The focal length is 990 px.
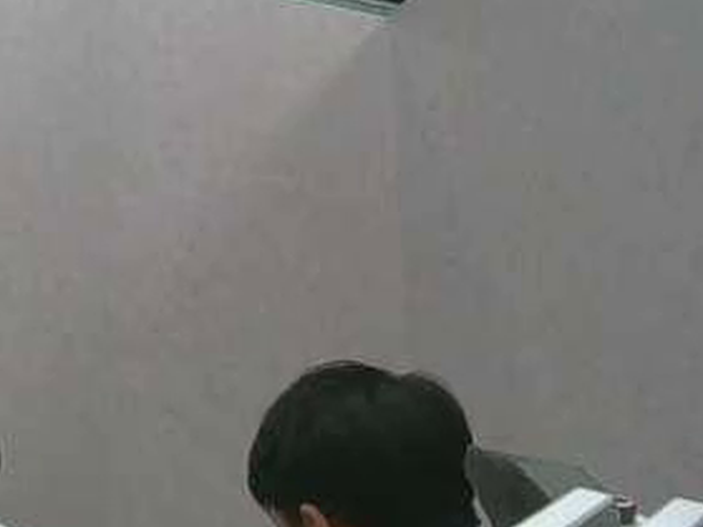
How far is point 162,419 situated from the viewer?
171.8 centimetres

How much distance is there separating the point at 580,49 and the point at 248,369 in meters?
0.798

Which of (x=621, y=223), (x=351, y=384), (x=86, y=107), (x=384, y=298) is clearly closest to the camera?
(x=351, y=384)

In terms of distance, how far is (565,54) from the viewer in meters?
1.706

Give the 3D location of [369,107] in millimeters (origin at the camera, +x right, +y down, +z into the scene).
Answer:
(32, -334, 2123)

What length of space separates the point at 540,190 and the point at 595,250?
0.171 meters

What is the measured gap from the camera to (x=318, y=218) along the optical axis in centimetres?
199.1

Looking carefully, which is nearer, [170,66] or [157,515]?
[157,515]

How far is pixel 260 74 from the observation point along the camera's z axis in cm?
200.4

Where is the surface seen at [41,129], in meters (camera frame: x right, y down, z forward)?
(-0.564, -0.245, 1.733)

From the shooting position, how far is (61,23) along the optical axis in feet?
5.925

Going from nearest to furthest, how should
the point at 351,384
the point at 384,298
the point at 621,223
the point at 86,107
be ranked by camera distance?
the point at 351,384 < the point at 621,223 < the point at 86,107 < the point at 384,298

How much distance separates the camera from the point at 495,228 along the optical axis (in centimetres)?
182.1

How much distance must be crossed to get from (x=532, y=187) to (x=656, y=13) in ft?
1.136

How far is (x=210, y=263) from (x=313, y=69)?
0.505 m

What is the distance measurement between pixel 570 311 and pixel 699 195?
0.288m

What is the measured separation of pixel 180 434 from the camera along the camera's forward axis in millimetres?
1728

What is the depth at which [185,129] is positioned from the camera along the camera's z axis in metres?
1.884

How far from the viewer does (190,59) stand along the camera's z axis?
1.929 m

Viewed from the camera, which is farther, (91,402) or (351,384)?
(91,402)

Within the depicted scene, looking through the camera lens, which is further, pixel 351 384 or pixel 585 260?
pixel 585 260

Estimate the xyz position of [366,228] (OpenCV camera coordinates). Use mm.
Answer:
(25, -74, 2042)

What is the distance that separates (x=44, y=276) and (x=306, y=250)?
530 mm
